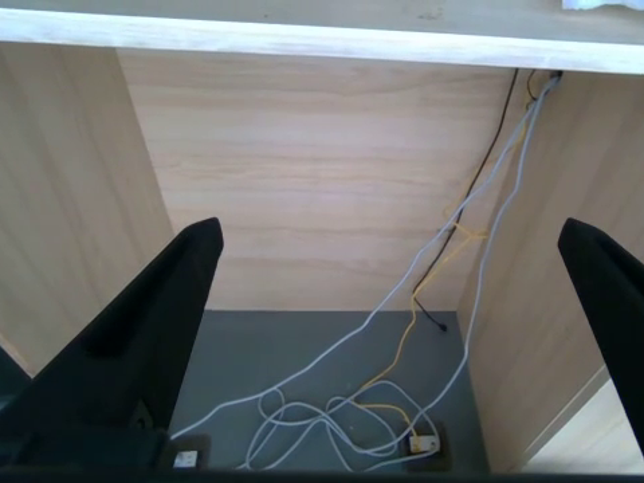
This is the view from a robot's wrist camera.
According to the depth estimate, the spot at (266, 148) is 91.8 centimetres from the camera.
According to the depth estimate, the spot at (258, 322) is 125.0 centimetres from the camera.
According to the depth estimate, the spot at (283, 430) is 107.7 centimetres from the camera.
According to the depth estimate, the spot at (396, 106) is 84.5 centimetres from the camera.
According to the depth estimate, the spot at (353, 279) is 118.7 centimetres from the camera.
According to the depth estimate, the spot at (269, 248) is 111.3 centimetres from the camera.
